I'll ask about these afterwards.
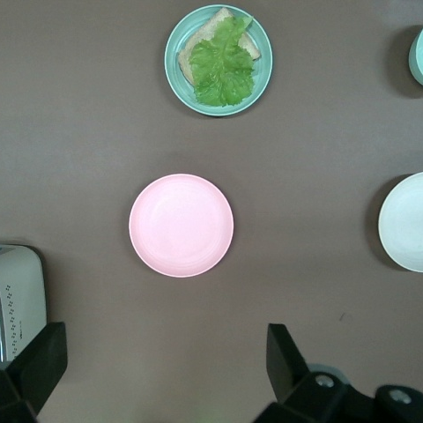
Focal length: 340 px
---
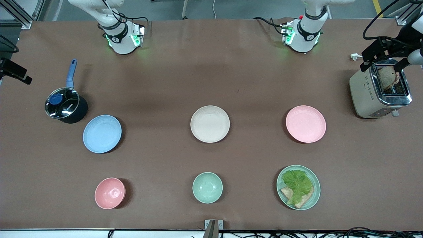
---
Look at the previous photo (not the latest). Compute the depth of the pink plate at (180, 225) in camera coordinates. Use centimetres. 67.5 cm
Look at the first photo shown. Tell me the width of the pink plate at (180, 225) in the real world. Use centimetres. 20.3 cm
